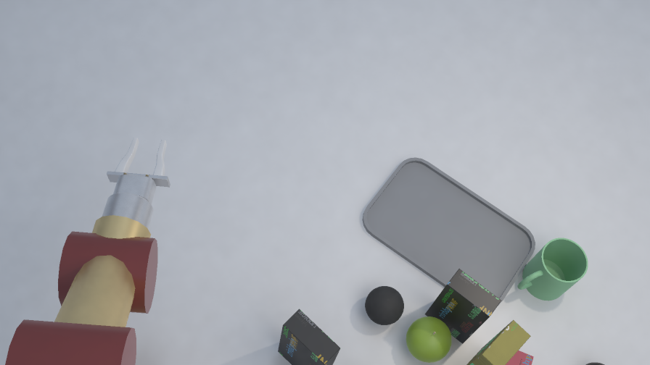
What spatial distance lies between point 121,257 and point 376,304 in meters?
0.52

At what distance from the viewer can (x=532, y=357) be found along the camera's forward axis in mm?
1426

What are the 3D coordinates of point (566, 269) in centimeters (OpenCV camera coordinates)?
(46.8, 16.8, 152.4)

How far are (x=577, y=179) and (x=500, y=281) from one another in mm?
297

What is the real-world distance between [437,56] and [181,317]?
79.7 centimetres

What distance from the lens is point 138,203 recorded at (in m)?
1.15

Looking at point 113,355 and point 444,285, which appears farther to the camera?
point 444,285

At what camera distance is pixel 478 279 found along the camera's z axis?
151.9 cm

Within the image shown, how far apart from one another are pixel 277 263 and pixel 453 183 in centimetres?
39.7

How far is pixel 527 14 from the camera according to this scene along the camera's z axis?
182.5 centimetres

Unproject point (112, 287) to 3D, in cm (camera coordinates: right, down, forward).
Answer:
(-26.7, 13.1, 98.8)

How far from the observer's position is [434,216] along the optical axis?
61.76 inches

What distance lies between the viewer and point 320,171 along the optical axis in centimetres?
159.1

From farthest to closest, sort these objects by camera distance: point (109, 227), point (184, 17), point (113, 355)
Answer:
1. point (184, 17)
2. point (109, 227)
3. point (113, 355)

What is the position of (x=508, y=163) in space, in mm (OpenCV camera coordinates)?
(382, -40, 1644)

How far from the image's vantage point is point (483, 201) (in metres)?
1.58

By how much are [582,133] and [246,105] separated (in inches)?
28.41

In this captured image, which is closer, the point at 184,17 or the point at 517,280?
the point at 517,280

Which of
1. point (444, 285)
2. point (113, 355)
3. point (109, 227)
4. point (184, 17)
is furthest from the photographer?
point (184, 17)

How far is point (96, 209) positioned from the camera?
1.51 meters

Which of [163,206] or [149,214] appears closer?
[149,214]

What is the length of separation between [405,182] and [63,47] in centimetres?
77.2

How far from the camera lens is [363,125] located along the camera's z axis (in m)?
1.65
